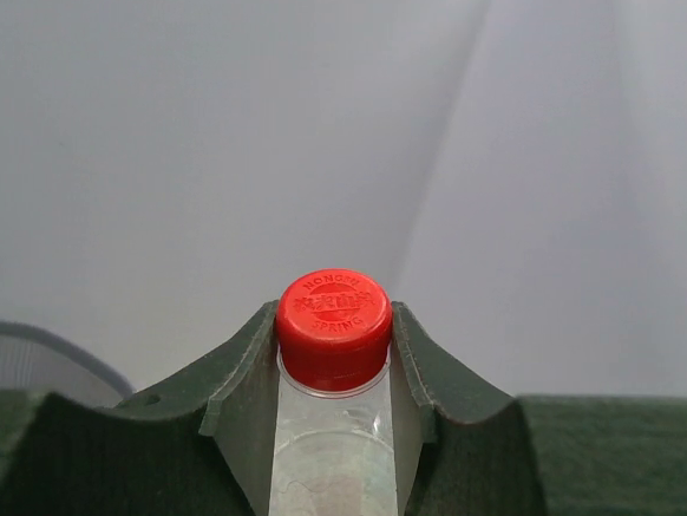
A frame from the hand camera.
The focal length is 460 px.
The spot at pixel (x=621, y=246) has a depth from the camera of 0.655 meters.
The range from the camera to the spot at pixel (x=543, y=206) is 0.673 meters.
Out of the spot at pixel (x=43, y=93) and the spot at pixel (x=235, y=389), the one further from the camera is the spot at pixel (x=43, y=93).
